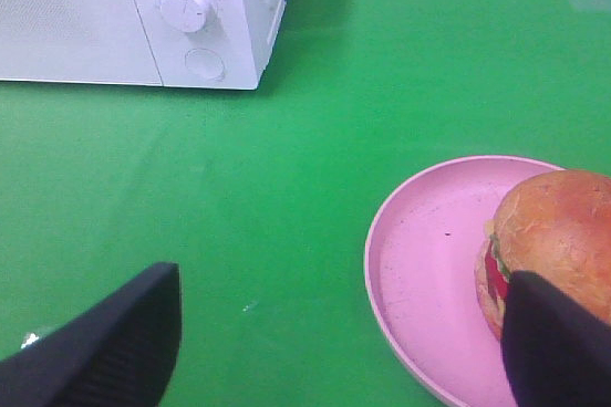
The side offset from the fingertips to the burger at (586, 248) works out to 130 mm right.
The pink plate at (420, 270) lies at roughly 398 mm from the camera.
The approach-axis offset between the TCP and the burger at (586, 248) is 157 mm.
